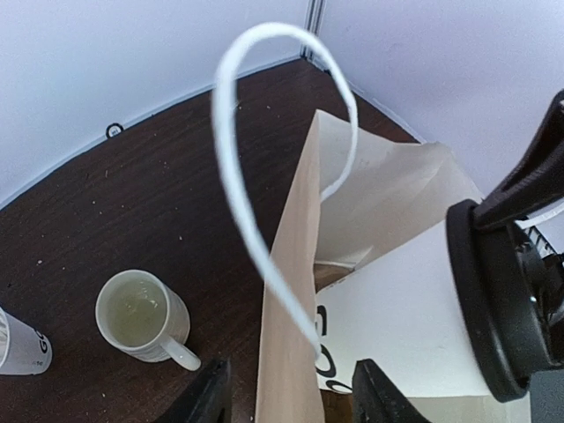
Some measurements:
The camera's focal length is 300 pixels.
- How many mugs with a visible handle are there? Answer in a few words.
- Just one
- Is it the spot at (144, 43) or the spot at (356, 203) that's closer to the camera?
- The spot at (356, 203).
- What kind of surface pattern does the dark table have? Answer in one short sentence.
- It has a dark brown wood-grain pattern.
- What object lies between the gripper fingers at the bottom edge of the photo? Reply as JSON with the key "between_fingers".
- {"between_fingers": "paper bag"}
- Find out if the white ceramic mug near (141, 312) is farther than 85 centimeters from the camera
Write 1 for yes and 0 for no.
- 0
